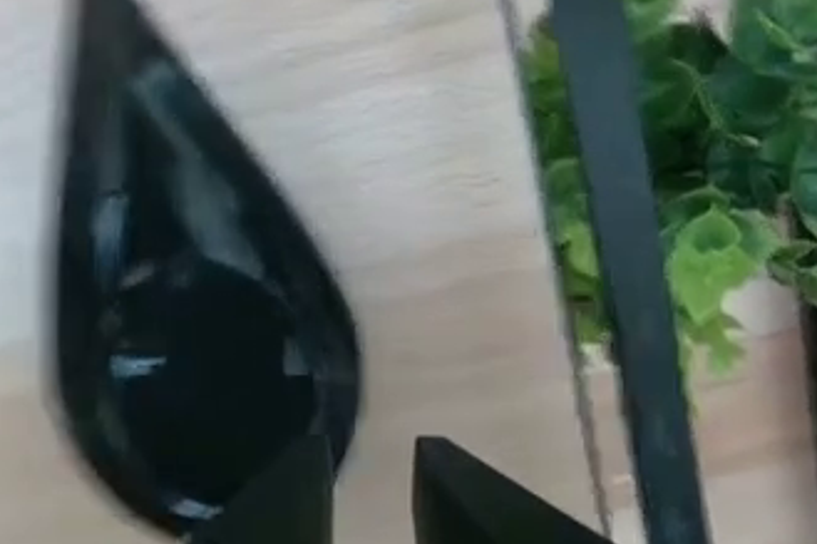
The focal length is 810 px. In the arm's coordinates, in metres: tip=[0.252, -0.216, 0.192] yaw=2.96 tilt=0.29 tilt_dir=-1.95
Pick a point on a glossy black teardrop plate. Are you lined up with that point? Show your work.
Glossy black teardrop plate: pixel (209, 358)
Spot straight below the gripper: (339, 412)
Gap right in the picture ≈ -0.024 m
Gap up in the picture ≈ 0.010 m
Picture right, in the arm's axes = (cos(yaw), sin(yaw)) = (cos(2.96), sin(2.96)) = (-0.984, 0.181)
Picture up, in the arm's axes = (-sin(yaw), cos(yaw)) = (-0.181, -0.984)
Move = gap right × picture right + gap up × picture up = -0.024 × (-0.984, 0.181) + 0.010 × (-0.181, -0.984) = (0.022, -0.014) m
New position = tip + move = (0.252, -0.216) + (0.022, -0.014) = (0.274, -0.230) m
Distance to move = √(0.022² + (-0.014)²) = 0.026 m
Lined up (within 0.02 m)? 0.026 ≥ 0.02, so no
